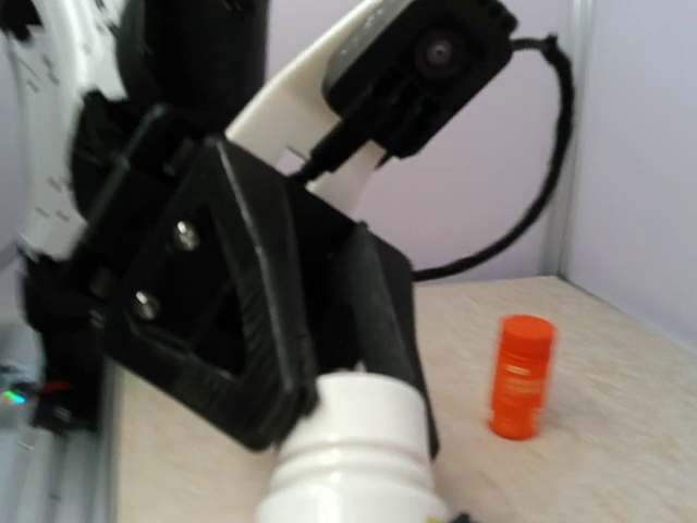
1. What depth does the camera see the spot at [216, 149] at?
0.138 m.
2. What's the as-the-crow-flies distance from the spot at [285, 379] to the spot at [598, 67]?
0.940 m.
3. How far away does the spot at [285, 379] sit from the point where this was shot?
0.094 m.
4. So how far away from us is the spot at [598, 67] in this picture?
0.852 m.
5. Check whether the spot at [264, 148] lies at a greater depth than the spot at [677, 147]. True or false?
False.
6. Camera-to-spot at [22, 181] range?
0.664 m.
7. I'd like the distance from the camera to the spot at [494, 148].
0.896 m.
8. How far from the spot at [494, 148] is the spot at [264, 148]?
0.789 m.
